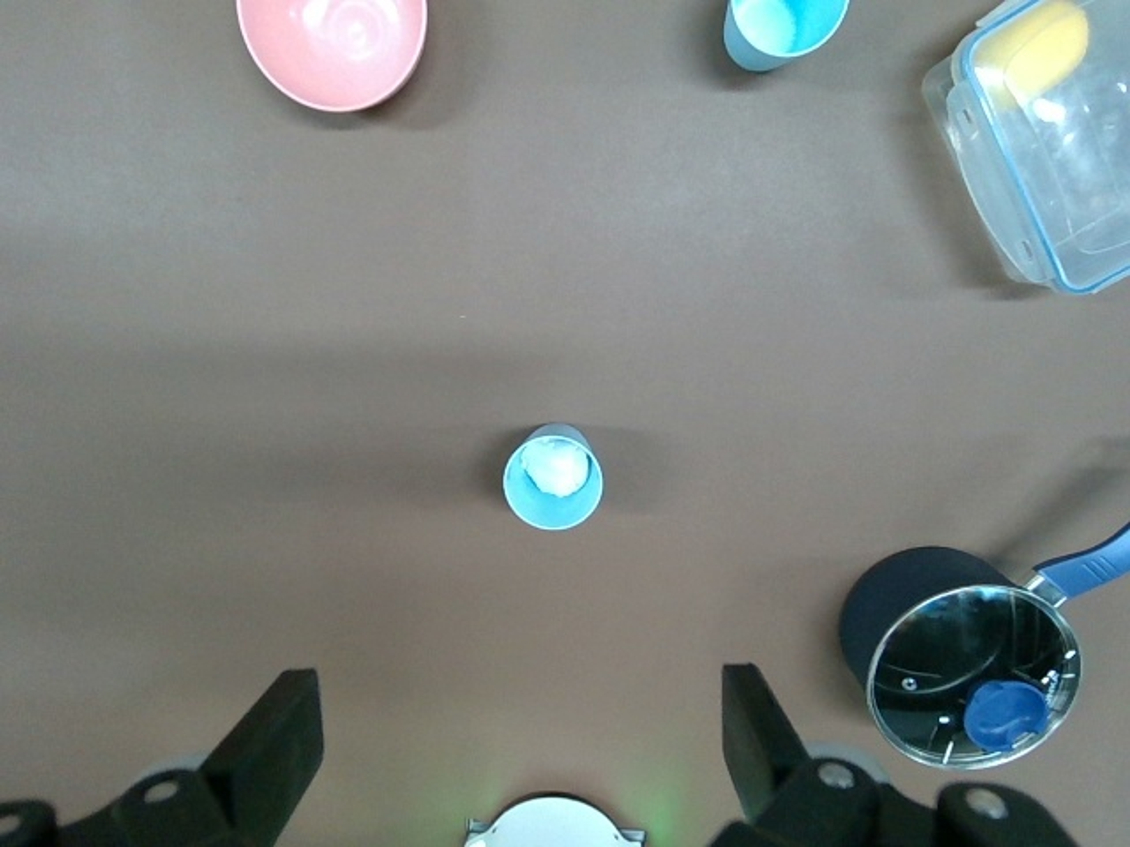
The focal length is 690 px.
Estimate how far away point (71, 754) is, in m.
0.708
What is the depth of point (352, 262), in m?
0.569
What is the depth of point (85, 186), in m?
0.561
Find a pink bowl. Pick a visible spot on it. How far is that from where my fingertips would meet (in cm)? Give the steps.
Where the fingertips would meet: pixel (524, 674), depth ≈ 16.4 cm
Pink bowl: pixel (336, 53), depth ≈ 52.0 cm
Ahead = object depth − fingertip depth = 52.0 − 16.4 = 35.6 cm
Right of the fingertips ≈ -16.8 cm
Down from the fingertips ≈ -34.6 cm
Distance = √(ahead² + right² + down²) = √(35.6² + (-16.8)² + (-34.6)²) = 52.4 cm
